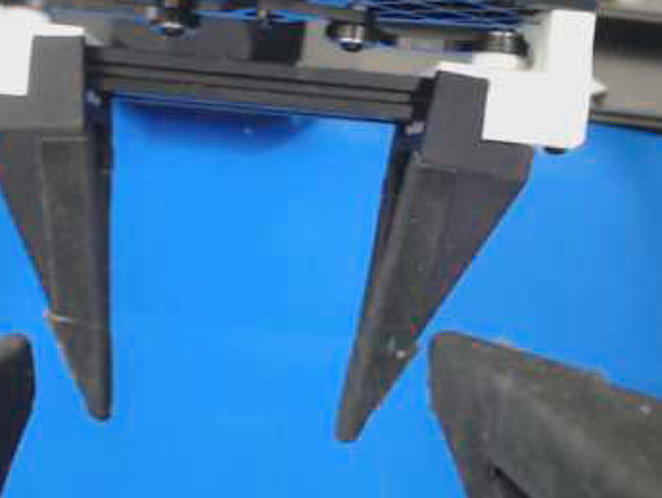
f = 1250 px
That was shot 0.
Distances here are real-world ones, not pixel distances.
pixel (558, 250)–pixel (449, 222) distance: 47.1 centimetres
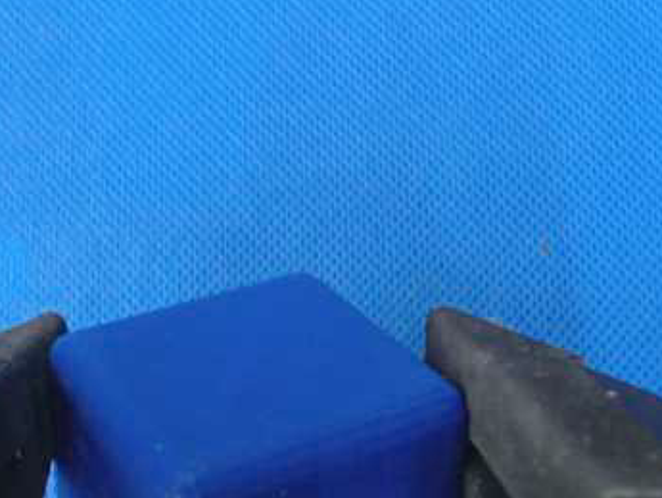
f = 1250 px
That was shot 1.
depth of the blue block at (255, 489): 11.7 centimetres
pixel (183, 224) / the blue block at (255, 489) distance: 10.6 centimetres
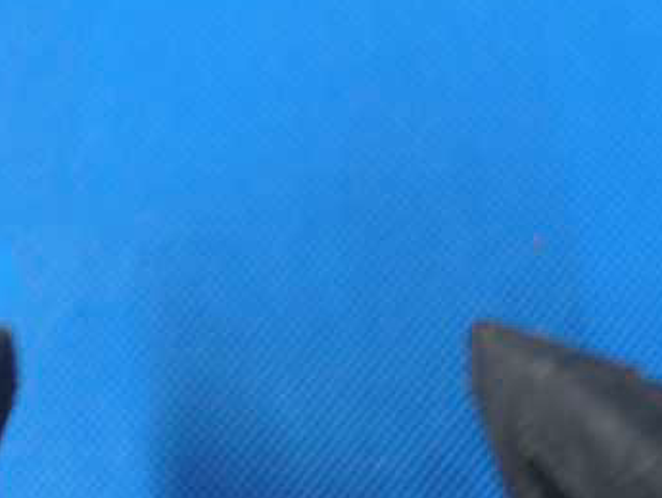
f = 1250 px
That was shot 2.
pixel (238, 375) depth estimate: 20.9 centimetres
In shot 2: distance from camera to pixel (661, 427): 11.0 centimetres
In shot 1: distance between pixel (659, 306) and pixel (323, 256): 5.8 centimetres
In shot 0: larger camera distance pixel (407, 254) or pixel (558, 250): pixel (558, 250)
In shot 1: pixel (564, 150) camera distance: 22.3 centimetres
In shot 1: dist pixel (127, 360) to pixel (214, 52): 10.5 centimetres
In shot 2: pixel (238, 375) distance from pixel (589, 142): 7.3 centimetres
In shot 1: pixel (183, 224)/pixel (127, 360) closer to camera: pixel (127, 360)
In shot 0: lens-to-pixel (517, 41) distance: 25.3 centimetres
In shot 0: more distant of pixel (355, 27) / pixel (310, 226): pixel (310, 226)
